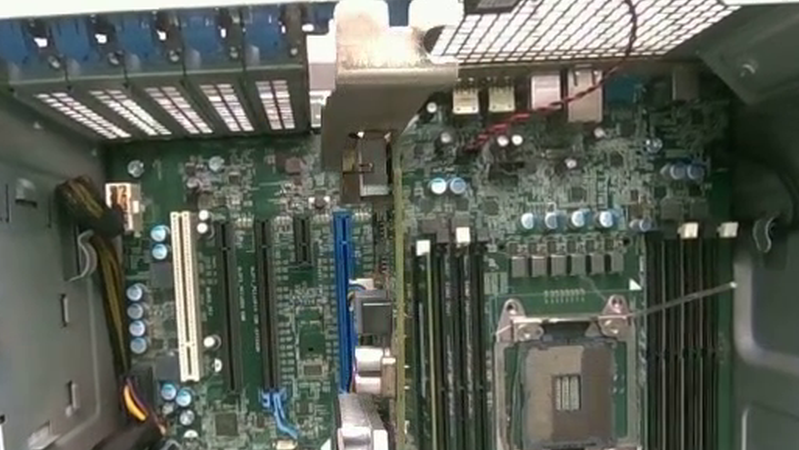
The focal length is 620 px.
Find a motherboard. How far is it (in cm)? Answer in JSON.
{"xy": [567, 240], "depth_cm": 32.2}
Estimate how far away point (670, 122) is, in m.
0.320
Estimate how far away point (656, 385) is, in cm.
32.6
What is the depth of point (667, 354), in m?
0.325
